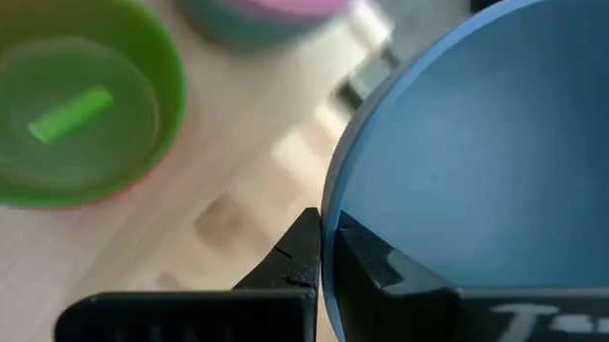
| nearer to lens (point (112, 138) / point (578, 20)) | Point (578, 20) |
| depth of point (12, 73) | 17.4 cm |
| 3D distance between point (547, 125) and point (404, 122) | 6.3 cm |
| range delta point (226, 176) minus point (170, 128) | 6.1 cm |
| d(point (112, 138), point (226, 176)) | 7.7 cm |
